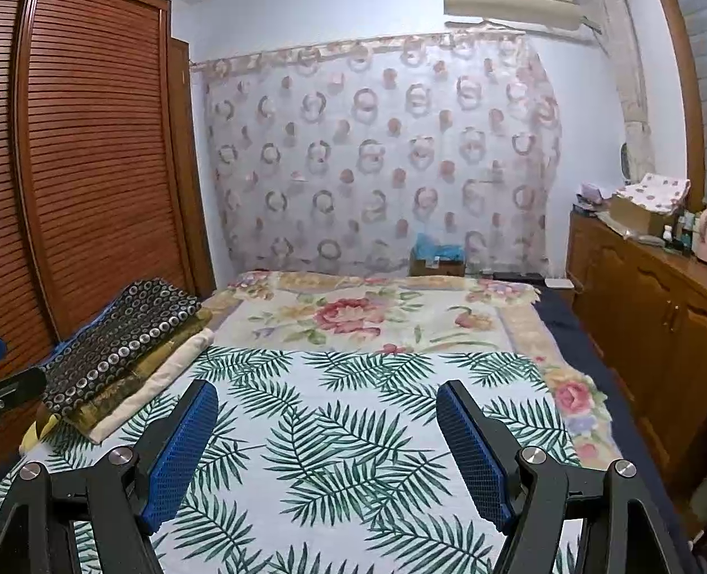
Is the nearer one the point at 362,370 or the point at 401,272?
the point at 362,370

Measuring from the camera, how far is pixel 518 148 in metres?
1.82

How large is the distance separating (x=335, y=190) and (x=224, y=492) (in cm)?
202.1

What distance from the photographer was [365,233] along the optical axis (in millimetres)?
2178

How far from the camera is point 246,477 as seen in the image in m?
0.28

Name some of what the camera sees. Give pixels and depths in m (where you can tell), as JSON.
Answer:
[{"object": "bed", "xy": [341, 451], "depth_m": 0.313}, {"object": "wooden dresser", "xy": [669, 304]}, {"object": "floral blanket", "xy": [358, 315], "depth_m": 1.203}, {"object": "cardboard box", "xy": [436, 265], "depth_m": 1.934}]

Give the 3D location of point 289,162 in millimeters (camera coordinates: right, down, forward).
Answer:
(-397, -789, 2102)

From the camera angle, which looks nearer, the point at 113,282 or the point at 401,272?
the point at 113,282

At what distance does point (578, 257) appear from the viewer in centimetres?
181.2

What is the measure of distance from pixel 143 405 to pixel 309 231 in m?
1.93

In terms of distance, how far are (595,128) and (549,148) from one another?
40.3 centimetres

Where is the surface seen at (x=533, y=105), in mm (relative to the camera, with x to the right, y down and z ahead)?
(1102, -1088, 1711)

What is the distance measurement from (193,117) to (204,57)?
48.2 centimetres

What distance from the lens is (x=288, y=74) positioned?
74.82 inches

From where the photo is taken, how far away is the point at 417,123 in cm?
190.3

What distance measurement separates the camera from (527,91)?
1687 mm

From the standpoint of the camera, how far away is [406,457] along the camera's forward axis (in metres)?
0.30

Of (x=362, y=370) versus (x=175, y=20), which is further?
(x=175, y=20)
